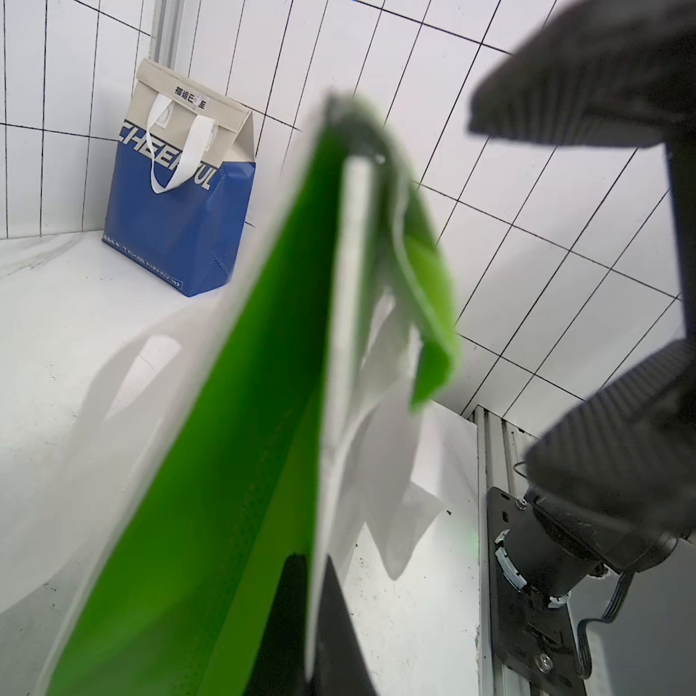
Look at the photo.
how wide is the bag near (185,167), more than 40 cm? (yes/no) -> no
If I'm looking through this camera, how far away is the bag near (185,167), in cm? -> around 53.9 cm
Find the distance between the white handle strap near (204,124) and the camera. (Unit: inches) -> around 20.7 in
